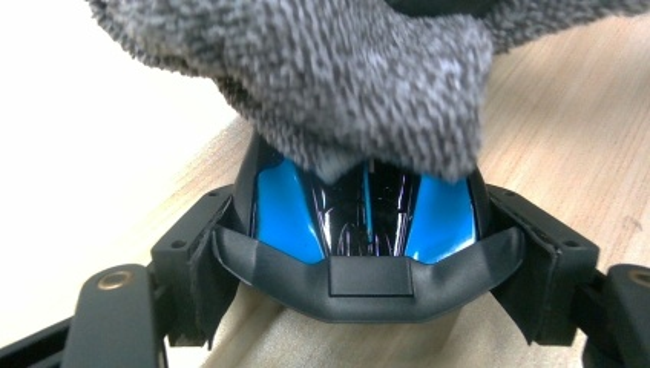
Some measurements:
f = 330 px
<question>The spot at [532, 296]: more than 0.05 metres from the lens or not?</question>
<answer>yep</answer>
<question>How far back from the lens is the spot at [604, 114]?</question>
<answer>0.134 metres</answer>
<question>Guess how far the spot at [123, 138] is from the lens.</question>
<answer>0.126 metres</answer>
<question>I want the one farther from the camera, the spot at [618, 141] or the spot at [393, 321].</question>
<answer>the spot at [618, 141]</answer>
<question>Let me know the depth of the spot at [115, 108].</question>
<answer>0.133 metres</answer>
